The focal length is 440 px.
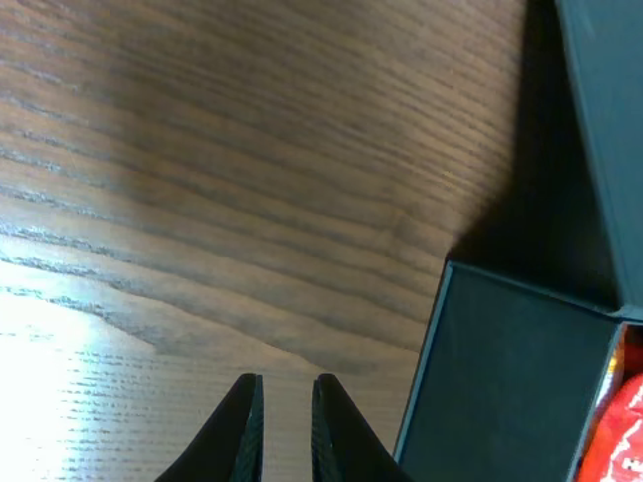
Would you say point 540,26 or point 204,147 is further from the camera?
point 540,26

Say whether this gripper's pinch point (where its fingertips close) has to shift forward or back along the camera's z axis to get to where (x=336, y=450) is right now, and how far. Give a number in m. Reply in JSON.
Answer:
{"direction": "back", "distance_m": 0.033}

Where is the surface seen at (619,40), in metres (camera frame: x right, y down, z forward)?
(0.128, -0.087, 0.198)

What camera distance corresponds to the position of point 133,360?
16.4 cm

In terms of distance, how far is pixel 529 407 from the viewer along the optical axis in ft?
0.575

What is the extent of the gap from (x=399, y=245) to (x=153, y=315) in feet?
0.373

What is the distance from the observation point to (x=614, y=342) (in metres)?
0.155

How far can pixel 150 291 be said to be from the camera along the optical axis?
16.2 centimetres

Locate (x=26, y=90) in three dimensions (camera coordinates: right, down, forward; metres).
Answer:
(-0.095, -0.049, 0.132)

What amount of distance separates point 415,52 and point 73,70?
137 millimetres

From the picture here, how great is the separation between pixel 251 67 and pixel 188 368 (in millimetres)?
122

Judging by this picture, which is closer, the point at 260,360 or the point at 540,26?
the point at 260,360

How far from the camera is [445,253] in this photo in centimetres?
22.1

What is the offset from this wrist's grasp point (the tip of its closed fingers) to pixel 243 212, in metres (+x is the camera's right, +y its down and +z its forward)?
(-0.022, -0.045, 0.077)

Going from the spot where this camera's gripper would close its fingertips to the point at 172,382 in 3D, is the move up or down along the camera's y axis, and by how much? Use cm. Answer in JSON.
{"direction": "down", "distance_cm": 2.4}

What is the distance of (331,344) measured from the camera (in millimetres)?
203

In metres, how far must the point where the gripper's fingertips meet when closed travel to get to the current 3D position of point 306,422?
0.122

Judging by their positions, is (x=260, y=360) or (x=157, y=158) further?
(x=260, y=360)

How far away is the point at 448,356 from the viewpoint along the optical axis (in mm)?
215

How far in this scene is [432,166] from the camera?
0.679 feet

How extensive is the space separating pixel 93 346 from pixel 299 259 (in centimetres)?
8.8

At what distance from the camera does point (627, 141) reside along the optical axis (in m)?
0.178

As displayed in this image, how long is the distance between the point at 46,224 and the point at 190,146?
5.7 cm

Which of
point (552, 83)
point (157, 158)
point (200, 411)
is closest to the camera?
point (157, 158)

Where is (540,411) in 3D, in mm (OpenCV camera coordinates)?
(83, 65, 171)

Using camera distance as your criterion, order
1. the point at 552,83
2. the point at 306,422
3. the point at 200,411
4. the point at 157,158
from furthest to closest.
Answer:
the point at 552,83 > the point at 306,422 > the point at 200,411 > the point at 157,158

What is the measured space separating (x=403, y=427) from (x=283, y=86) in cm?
18.0
